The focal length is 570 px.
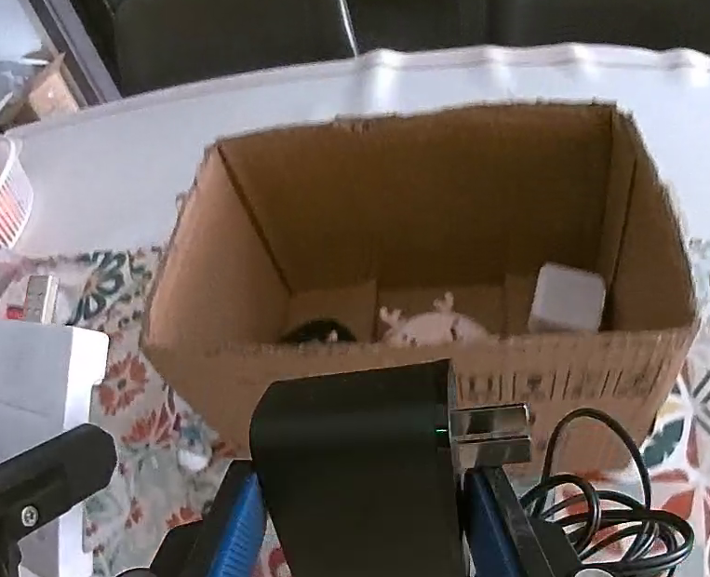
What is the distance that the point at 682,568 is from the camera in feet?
0.836

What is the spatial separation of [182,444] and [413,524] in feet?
0.901

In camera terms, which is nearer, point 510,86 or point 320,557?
point 320,557

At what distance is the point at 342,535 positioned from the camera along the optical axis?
0.115 meters

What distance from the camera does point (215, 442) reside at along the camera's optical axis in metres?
0.371

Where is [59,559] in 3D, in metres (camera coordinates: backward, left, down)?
(-0.129, 0.082, 0.073)

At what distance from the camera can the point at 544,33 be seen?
2.346 ft

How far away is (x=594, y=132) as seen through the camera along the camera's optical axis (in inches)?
11.19

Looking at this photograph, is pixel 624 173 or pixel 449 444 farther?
pixel 624 173

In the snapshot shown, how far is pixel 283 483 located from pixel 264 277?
0.913 feet

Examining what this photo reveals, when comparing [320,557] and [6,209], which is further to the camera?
[6,209]

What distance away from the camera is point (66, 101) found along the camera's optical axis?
171.1 cm

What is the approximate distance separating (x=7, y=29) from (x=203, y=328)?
189.3cm

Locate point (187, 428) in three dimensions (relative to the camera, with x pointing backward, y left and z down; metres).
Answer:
(-0.360, 0.111, 0.091)

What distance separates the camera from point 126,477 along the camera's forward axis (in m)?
0.373

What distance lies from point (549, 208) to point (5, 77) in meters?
1.833

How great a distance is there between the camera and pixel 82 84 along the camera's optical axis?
172.5cm
